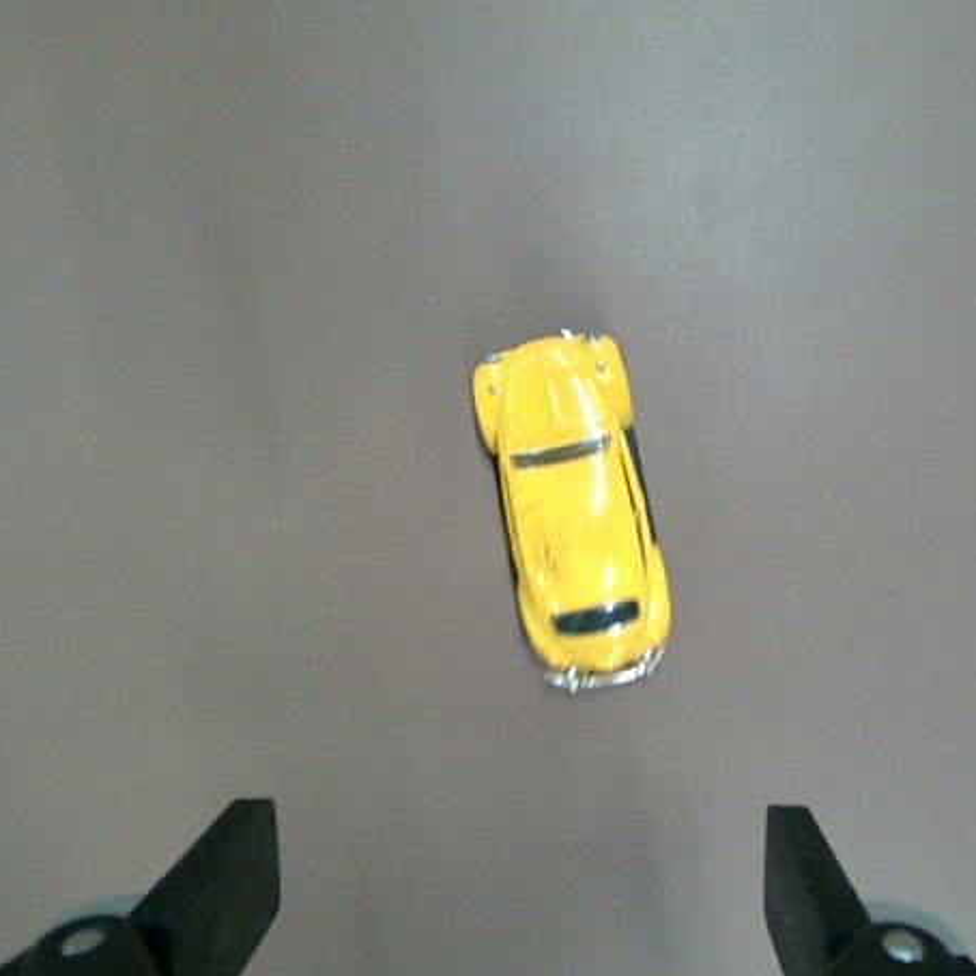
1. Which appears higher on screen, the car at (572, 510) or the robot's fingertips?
the car at (572, 510)
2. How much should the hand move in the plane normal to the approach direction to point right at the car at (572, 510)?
0.3 in to the right and 2.1 in up
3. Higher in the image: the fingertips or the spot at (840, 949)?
the fingertips
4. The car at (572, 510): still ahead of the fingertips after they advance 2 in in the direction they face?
yes
